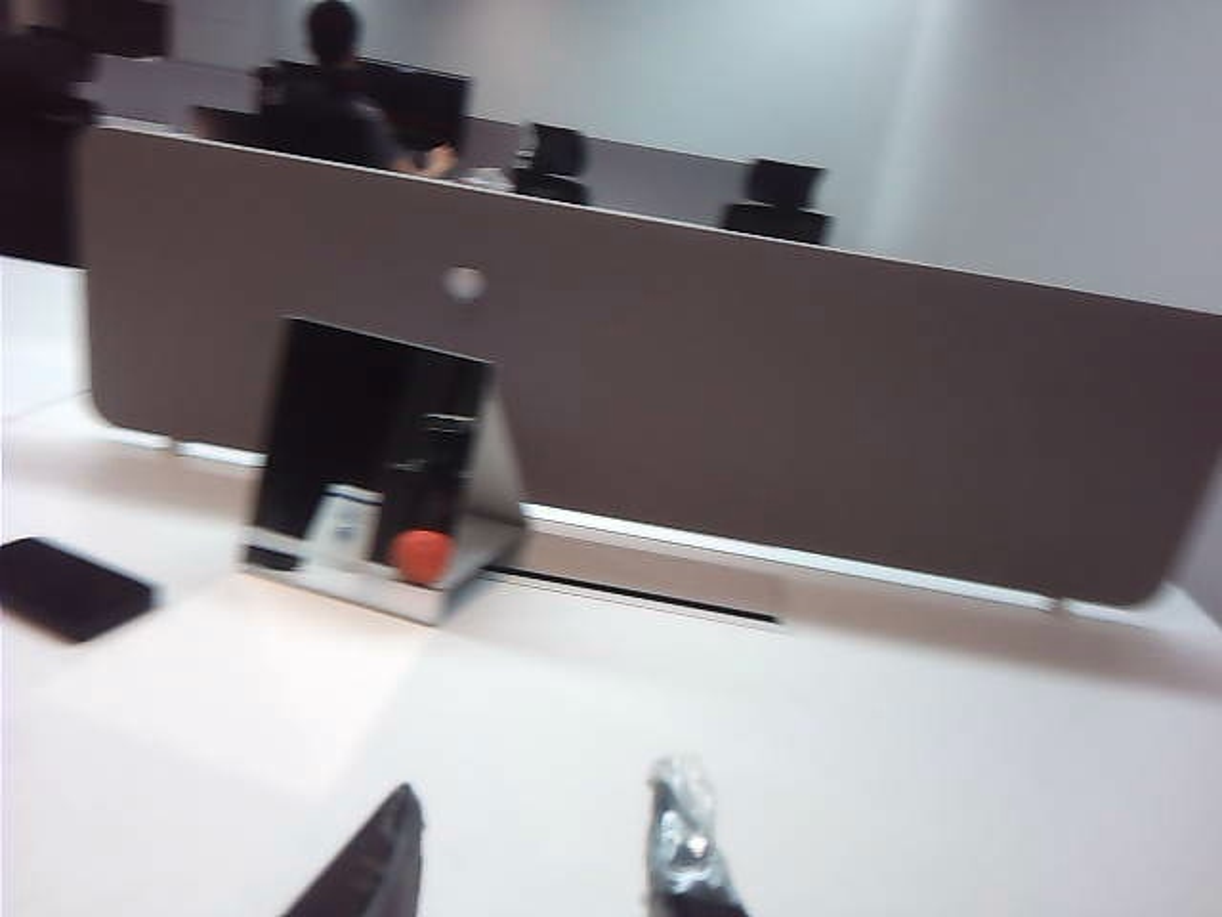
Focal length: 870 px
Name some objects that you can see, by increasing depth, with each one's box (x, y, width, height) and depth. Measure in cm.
1. black smartphone: [0, 537, 155, 105], 70.4 cm
2. red ball: [390, 529, 63, 56], 75.2 cm
3. white bottle: [306, 483, 76, 86], 76.7 cm
4. gray desk divider: [80, 130, 1142, 476], 88.5 cm
5. black office chair: [722, 160, 109, 85], 357.5 cm
6. black office chair: [512, 124, 78, 80], 383.5 cm
7. black computer monitor: [262, 59, 210, 92], 426.4 cm

